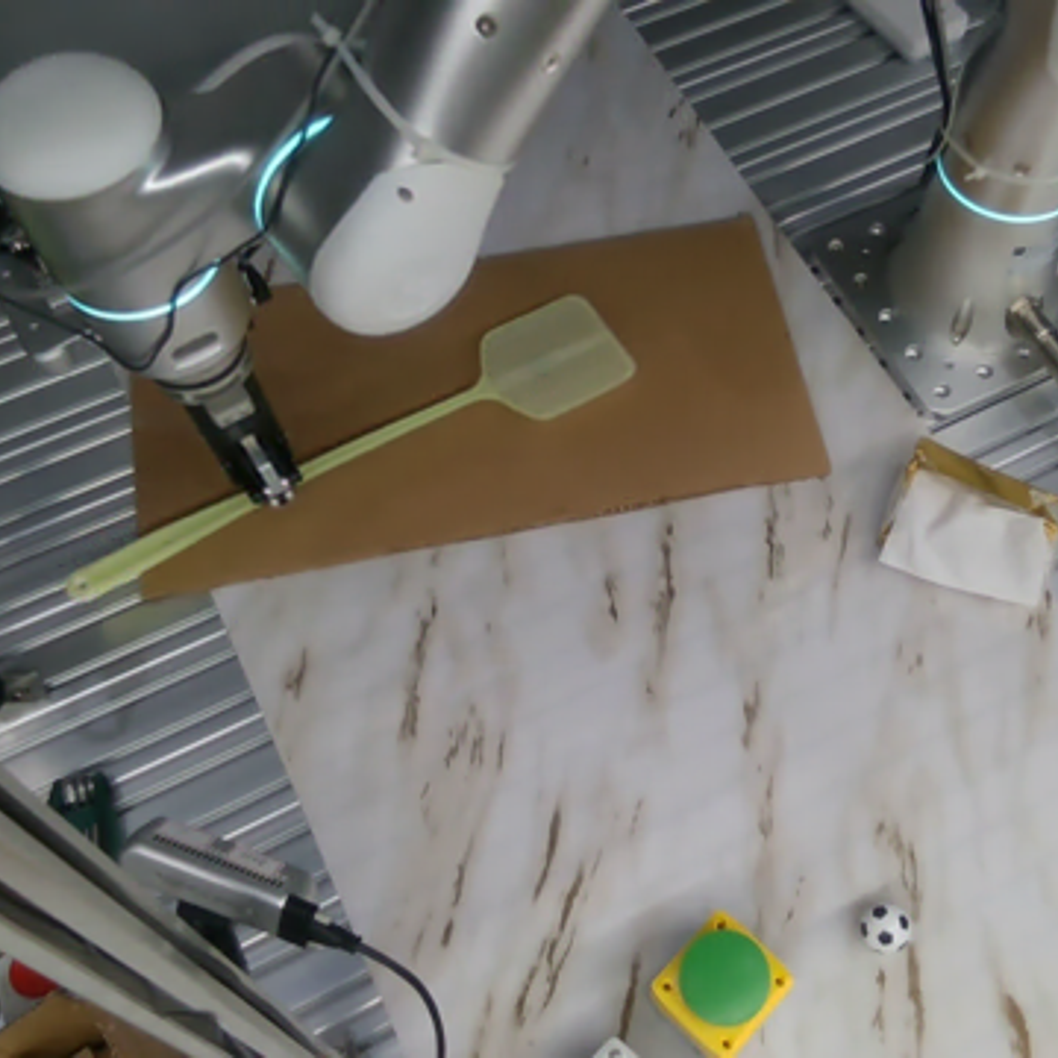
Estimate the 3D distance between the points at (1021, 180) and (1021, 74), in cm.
9.8
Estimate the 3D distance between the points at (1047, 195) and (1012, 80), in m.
0.117
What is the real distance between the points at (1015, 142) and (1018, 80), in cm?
5.4
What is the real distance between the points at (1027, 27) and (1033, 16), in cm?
1.5
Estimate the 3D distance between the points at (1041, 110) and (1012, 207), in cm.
10.2
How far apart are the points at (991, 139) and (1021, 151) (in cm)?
2.4
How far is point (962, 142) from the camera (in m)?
1.054
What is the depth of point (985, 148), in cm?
103.7
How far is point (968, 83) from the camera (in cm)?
102.3
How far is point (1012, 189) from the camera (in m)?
1.058
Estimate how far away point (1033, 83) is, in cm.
96.9
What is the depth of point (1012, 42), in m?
0.961
